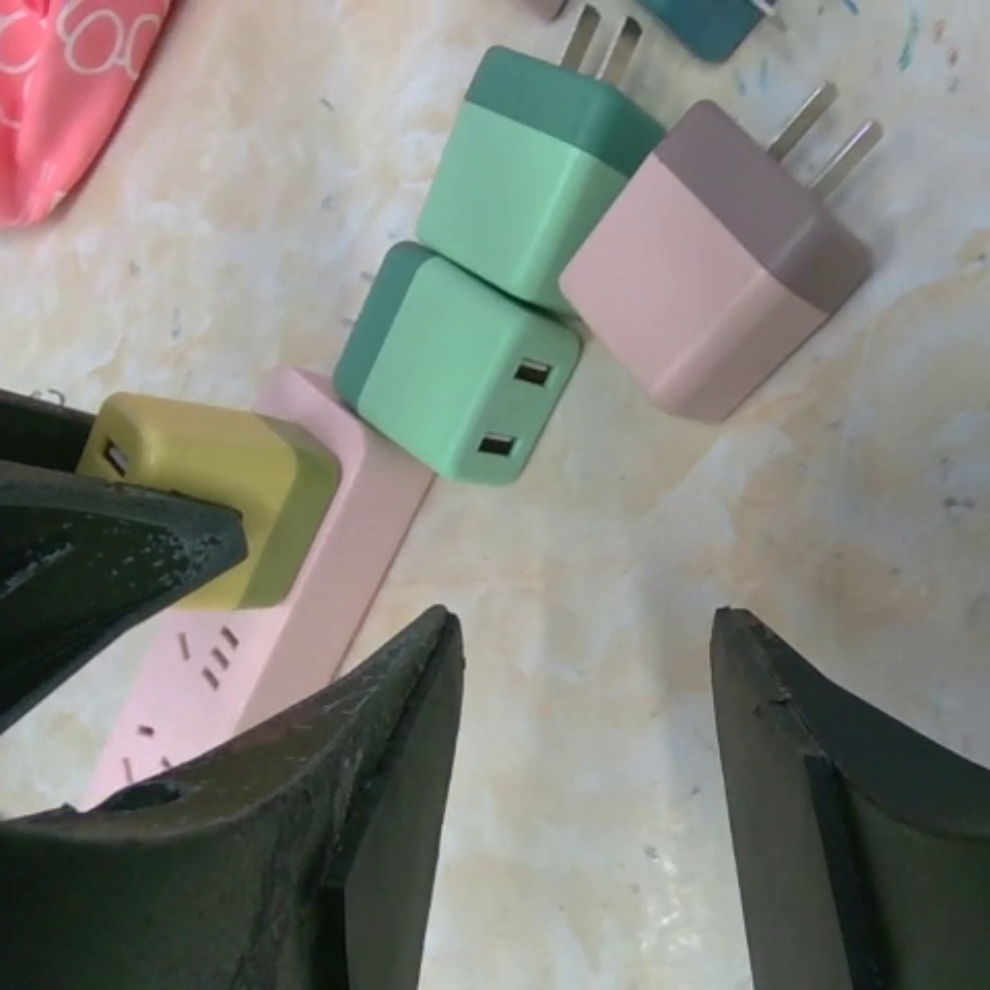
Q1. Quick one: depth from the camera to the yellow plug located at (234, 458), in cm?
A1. I'd estimate 18.1 cm.

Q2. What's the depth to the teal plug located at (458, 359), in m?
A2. The teal plug located at (458, 359) sits about 0.189 m away.

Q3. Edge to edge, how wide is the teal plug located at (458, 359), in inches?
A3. 2.0 in or so.

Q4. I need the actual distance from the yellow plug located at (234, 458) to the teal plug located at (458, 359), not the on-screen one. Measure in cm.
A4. It comes to 5.0 cm.

